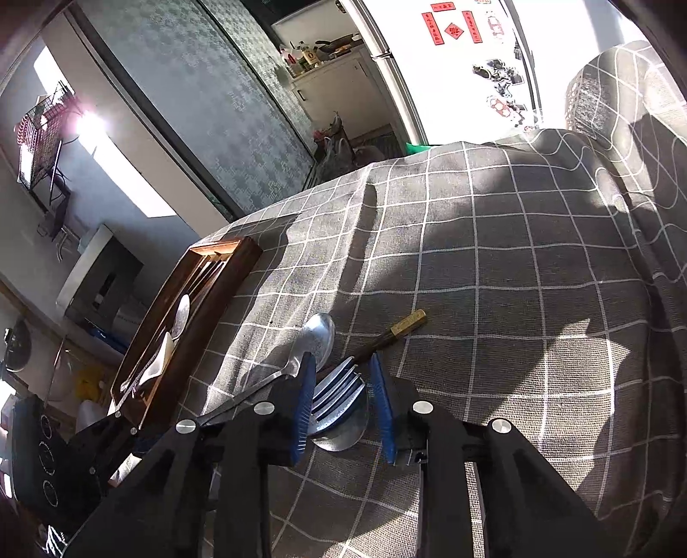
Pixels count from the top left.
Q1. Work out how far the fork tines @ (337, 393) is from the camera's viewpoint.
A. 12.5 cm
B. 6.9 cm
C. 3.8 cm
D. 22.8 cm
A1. A. 12.5 cm

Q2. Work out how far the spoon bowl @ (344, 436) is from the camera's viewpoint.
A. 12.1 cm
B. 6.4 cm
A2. A. 12.1 cm

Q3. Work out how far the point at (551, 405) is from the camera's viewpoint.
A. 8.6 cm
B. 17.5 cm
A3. A. 8.6 cm

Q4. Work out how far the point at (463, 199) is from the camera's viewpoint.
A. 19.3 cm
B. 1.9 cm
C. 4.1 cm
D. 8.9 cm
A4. A. 19.3 cm

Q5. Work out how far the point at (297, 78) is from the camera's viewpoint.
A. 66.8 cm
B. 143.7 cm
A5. B. 143.7 cm

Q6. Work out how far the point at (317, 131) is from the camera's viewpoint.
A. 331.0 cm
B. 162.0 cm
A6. B. 162.0 cm

